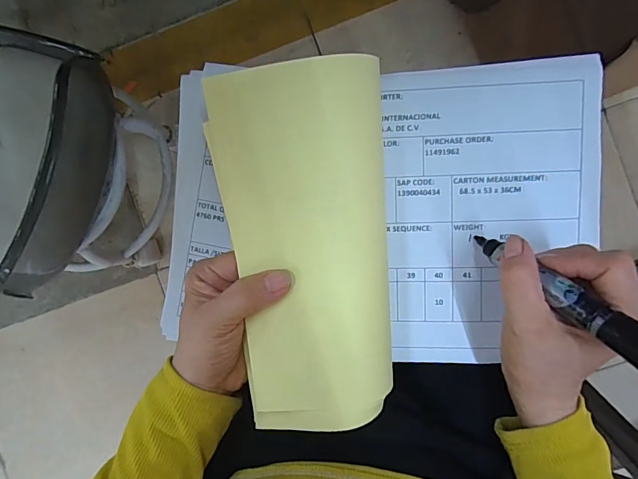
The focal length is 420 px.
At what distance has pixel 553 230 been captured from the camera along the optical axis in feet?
1.00

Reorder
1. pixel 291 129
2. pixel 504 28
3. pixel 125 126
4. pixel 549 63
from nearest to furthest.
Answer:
1. pixel 291 129
2. pixel 549 63
3. pixel 125 126
4. pixel 504 28

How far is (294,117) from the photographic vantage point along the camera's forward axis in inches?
9.42

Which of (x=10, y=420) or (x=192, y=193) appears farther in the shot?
(x=10, y=420)

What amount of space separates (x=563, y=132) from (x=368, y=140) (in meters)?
0.15

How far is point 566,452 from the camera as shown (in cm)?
26.2

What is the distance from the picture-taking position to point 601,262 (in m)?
0.23

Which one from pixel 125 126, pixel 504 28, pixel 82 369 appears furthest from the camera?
pixel 82 369

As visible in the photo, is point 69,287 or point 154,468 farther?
point 69,287

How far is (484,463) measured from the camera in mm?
298

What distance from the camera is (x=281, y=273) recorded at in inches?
9.96

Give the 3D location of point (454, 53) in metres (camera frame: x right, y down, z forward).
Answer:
(0.222, -0.305, 0.693)

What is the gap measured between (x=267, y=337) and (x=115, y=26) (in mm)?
687

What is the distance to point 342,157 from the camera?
0.25m

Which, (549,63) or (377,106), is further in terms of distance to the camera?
(549,63)

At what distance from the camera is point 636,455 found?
44.6 centimetres

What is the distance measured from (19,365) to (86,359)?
0.11m

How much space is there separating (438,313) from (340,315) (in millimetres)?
94

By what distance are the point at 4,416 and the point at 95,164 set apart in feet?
1.78

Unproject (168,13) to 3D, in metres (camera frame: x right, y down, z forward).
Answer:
(-0.260, -0.390, 0.709)

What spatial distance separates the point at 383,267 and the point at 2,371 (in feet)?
2.64

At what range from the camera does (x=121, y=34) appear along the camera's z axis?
70.2 cm

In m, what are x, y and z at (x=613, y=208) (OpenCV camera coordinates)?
(0.484, -0.051, 0.704)
